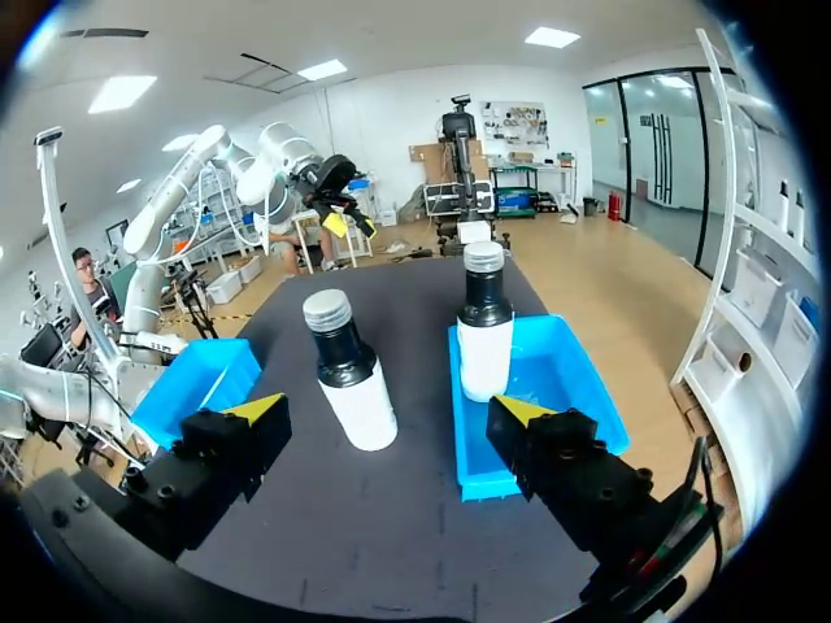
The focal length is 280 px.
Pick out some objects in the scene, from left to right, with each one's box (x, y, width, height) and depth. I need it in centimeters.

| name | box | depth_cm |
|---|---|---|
| blue plastic bin | [131, 339, 130, 110] | 43.5 |
| white plastic bin | [206, 271, 37, 33] | 274.1 |
| white plastic bin | [239, 256, 23, 28] | 318.6 |
| black and white bottle | [303, 289, 94, 163] | 23.8 |
| blue plastic bin | [448, 315, 182, 186] | 35.1 |
| black and white bottle | [457, 241, 57, 161] | 27.1 |
| white pegboard | [480, 101, 69, 47] | 335.1 |
| blue plastic bin | [497, 193, 34, 15] | 357.3 |
| black trash can | [583, 197, 14, 20] | 319.3 |
| red fire extinguisher | [608, 192, 14, 30] | 288.8 |

